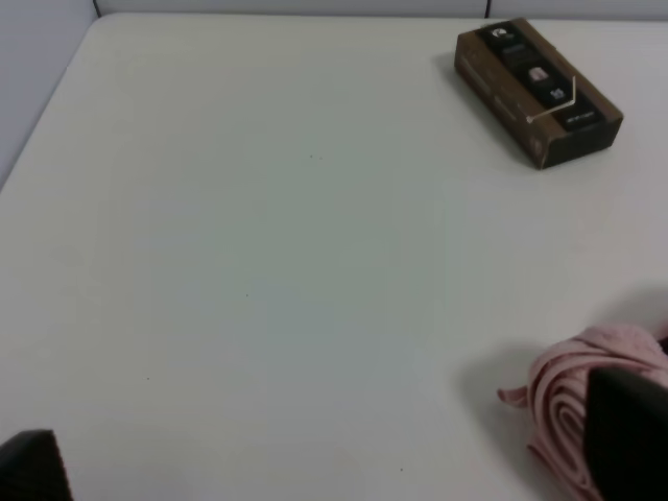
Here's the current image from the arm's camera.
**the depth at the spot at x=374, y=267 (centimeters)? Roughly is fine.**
Maybe 47 cm.

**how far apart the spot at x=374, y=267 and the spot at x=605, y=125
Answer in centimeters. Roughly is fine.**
It comes to 22 cm.

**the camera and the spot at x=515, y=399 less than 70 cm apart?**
yep

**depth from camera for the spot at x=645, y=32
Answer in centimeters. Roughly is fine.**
Maybe 65 cm.

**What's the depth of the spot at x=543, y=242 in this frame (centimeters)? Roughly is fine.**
48 cm.

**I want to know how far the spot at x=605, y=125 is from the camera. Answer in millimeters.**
509 mm, roughly.

